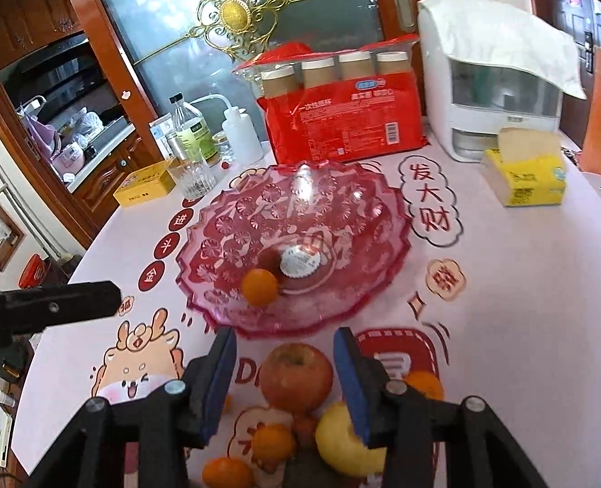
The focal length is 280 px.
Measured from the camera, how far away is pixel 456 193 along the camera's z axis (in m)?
0.381

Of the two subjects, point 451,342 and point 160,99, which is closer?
point 451,342

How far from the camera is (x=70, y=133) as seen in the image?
1157 mm

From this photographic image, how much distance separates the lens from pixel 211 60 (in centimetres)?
52.9

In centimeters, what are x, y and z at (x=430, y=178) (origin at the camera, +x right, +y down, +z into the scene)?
(21.7, -11.1, 41.8)

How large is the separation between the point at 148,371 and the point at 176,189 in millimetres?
438

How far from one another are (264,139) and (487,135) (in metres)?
0.495

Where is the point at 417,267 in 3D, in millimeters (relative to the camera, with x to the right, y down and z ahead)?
(142, 27, 312)

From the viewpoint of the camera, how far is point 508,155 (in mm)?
324

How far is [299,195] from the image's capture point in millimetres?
405

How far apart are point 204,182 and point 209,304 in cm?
34.3

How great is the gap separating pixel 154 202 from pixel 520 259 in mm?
717

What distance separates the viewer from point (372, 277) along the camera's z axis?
25.9cm

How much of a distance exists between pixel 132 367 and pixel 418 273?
0.394 meters

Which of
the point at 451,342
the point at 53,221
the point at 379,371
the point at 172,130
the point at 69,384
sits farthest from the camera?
the point at 53,221

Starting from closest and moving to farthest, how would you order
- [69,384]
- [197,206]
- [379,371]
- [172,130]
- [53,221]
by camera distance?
[379,371], [69,384], [197,206], [172,130], [53,221]

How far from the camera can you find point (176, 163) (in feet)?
2.065

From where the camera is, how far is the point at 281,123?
0.432 m

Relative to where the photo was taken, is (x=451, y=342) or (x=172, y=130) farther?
(x=172, y=130)

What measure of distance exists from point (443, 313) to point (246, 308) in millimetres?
213

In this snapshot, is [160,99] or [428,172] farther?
[160,99]

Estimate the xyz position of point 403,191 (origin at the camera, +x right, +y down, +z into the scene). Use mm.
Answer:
(163, -84, 410)

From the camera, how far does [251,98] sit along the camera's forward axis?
59.8 cm
